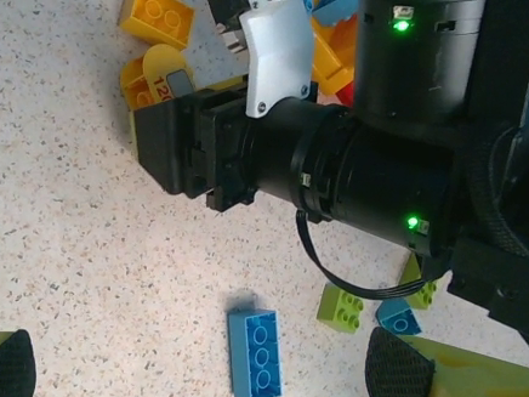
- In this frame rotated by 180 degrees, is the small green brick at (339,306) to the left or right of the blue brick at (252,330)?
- left
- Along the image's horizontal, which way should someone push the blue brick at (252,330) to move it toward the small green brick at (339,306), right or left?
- right
